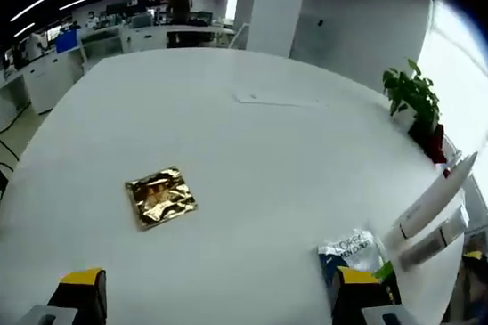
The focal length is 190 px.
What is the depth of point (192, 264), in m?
0.152
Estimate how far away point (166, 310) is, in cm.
12.3
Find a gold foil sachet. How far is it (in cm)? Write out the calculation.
Location: (159, 197)
Edge pixels: (133, 206), (188, 187)
Size in pixels = sqrt((188 - 133)**2 + (206 - 187)**2) = 58 px
True size ~ 6.2 cm
Depth = focal length * true size / size in pixels = 190 * 6.2 / 58 = 20.3 cm
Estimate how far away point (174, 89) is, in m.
0.357
